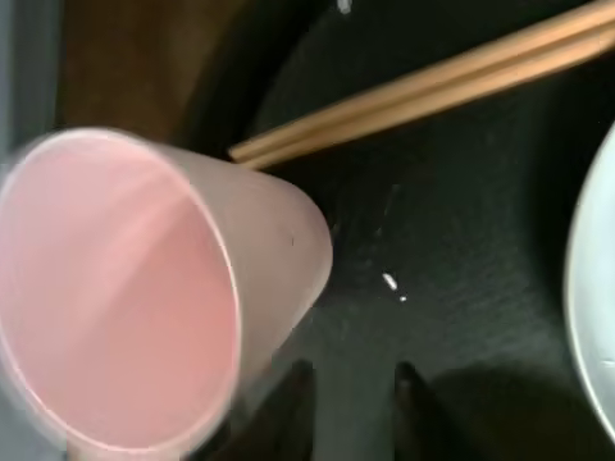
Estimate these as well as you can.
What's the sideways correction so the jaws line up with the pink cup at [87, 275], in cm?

Left 7.3 centimetres

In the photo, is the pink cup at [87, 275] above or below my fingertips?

Above

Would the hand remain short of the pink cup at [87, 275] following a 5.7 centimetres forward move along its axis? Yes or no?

No

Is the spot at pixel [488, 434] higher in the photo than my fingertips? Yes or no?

No

